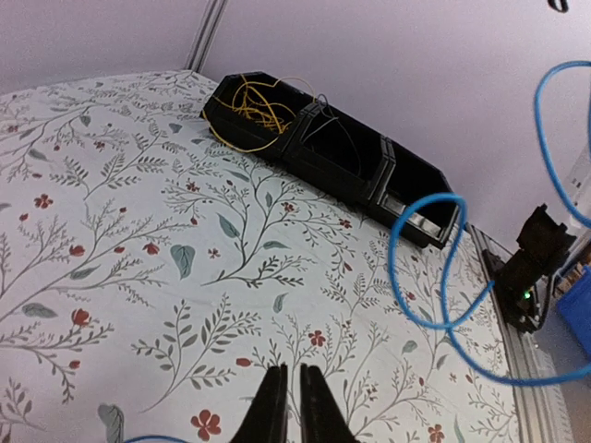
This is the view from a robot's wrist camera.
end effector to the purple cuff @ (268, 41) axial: Purple cuff not visible.
